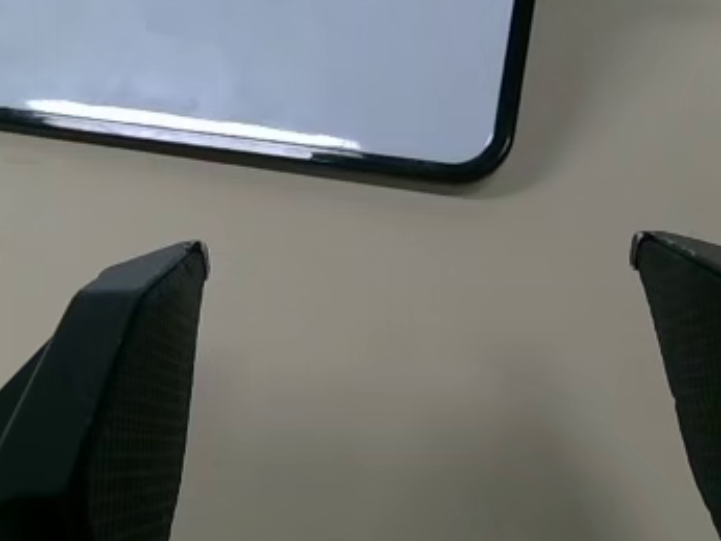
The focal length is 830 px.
1. which one is more distant the spot at (409, 38) or the spot at (78, 448)
Reply in plain English.
The spot at (409, 38) lies farther out.
2. i need the depth for the spot at (113, 82)
No need to be exact. Reply in plain English.
That's 216 mm.
3. From the camera, how far is the spot at (449, 23)? No need to be exact. Reply in plain English.
About 205 mm.
4. Depth reading at the spot at (190, 61)? No need to be exact. Reply in plain English.
213 mm.
5. The spot at (336, 188) is how far from the camera? No need to be exact. Reply in plain English.
I'd estimate 209 mm.
